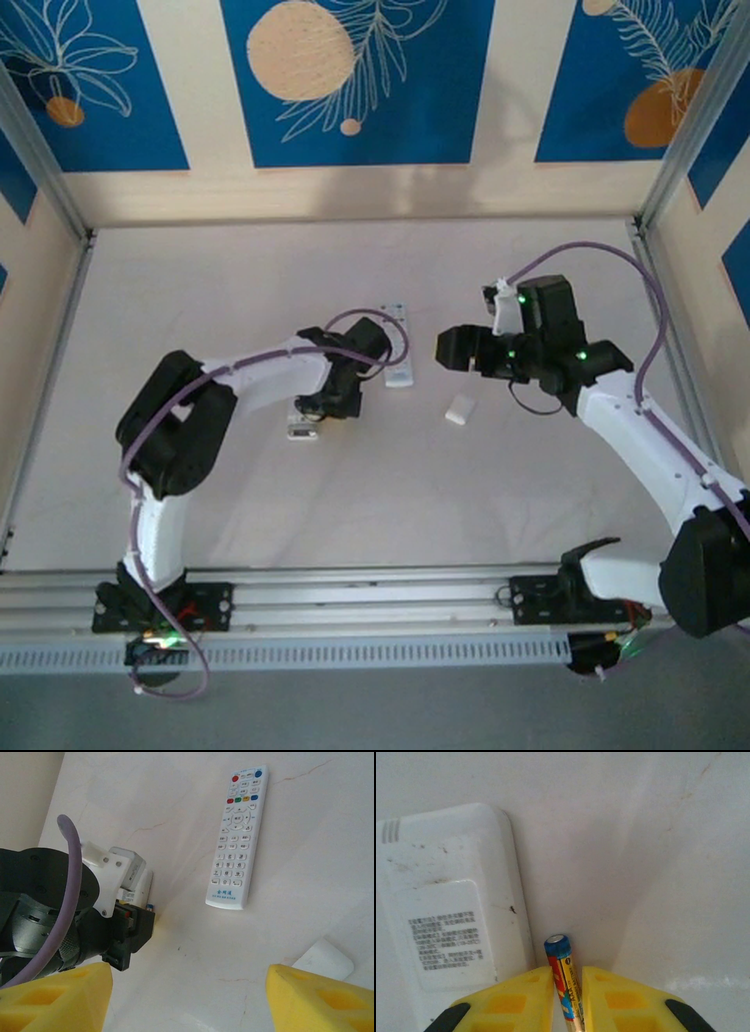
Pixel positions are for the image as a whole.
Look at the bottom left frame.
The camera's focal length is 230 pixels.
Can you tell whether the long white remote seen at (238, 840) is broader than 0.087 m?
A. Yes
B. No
B
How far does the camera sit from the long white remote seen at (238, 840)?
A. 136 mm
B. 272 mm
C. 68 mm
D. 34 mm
B
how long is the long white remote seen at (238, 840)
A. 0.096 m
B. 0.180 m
B
